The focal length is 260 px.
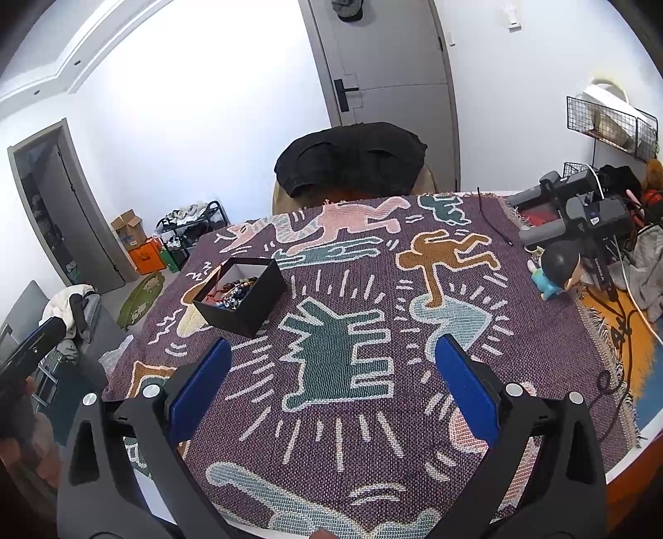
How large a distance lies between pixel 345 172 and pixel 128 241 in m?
2.545

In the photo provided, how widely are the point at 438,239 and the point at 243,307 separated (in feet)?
1.149

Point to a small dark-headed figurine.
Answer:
(555, 265)

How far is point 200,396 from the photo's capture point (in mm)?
77

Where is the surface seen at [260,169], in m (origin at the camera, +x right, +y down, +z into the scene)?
(-0.533, -0.718, 1.765)

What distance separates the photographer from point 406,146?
696mm

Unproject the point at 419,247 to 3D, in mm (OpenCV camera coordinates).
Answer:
(154, -32, 434)

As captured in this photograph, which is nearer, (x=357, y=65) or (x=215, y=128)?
(x=357, y=65)

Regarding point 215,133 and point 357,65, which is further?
point 215,133

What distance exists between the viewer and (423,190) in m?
0.704

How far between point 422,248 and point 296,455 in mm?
371

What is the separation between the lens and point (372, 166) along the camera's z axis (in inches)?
28.18

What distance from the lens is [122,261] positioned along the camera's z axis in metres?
2.135

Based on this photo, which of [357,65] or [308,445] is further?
[357,65]

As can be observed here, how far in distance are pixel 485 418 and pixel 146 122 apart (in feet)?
7.997

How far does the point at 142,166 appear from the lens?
1.689m

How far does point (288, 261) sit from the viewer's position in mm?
491

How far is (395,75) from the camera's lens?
129.0cm
